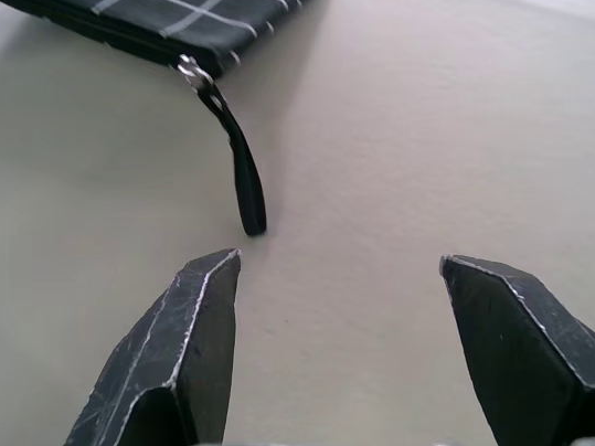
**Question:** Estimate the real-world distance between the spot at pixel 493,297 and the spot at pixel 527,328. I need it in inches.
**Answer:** About 0.4 in

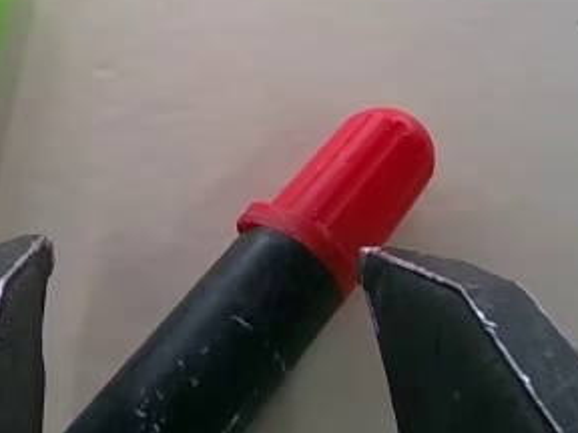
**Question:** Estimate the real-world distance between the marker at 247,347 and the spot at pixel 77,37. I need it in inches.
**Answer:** About 2.7 in

